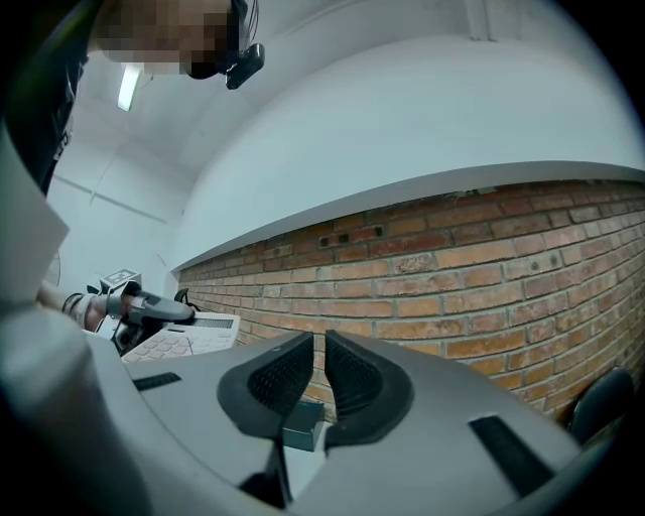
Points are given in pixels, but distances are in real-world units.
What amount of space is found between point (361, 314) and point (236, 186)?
921 mm

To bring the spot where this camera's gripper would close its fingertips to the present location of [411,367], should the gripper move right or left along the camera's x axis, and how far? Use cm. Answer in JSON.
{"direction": "right", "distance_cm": 4.8}

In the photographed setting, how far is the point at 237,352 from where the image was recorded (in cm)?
6.7

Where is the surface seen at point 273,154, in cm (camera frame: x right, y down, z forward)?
(-24.0, -50.5, 65.6)

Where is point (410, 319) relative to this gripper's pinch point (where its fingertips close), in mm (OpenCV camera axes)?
(243, 117, 248)

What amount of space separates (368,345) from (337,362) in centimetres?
2.7

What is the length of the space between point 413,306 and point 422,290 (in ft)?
0.162

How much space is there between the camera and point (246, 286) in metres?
0.744

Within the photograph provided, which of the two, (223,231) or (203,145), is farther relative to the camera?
(203,145)

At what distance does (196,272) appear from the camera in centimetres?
126.4

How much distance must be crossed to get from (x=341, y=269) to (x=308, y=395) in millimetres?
466

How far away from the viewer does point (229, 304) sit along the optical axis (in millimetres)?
796

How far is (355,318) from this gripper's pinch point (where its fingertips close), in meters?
0.368

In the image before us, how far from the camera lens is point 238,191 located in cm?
74.3

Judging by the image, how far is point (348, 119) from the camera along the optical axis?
1.526 ft

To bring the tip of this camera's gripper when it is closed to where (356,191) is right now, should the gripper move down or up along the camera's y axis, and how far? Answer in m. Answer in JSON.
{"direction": "up", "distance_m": 0.220}

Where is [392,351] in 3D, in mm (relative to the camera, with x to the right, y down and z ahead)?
(39, 52, 71)

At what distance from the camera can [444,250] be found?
0.351m

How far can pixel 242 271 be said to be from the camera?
79.6 centimetres

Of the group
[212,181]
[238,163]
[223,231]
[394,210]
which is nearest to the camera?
[394,210]

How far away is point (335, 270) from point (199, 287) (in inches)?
52.27

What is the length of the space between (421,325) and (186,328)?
1.633 feet

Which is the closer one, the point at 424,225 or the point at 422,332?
the point at 422,332

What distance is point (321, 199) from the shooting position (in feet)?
1.399

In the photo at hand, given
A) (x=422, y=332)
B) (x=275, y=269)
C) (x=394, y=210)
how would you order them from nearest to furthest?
(x=422, y=332) → (x=394, y=210) → (x=275, y=269)

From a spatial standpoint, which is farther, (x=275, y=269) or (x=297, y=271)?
(x=275, y=269)

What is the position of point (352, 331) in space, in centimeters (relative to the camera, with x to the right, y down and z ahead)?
(9.0, 22.4, 42.4)
